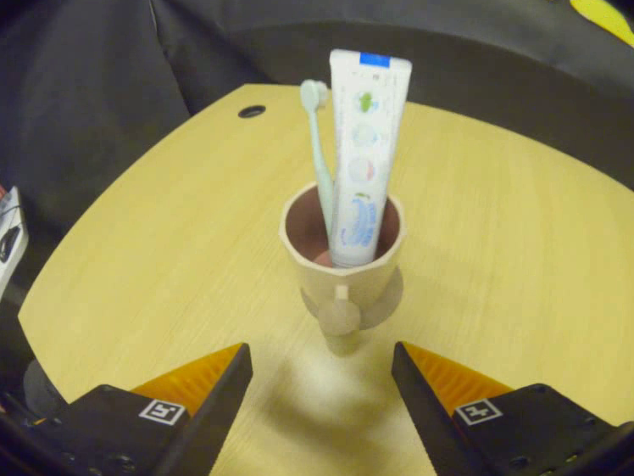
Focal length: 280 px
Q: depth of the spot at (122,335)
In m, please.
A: Looks like 0.262 metres.
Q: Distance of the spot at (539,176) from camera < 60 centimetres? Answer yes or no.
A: Yes
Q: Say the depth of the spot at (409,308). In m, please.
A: That's 0.251 metres.
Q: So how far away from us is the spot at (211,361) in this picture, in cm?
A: Close to 12.5 centimetres.
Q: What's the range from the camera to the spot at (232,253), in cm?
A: About 31.3 centimetres.
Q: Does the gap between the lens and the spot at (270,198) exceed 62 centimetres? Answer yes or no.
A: No
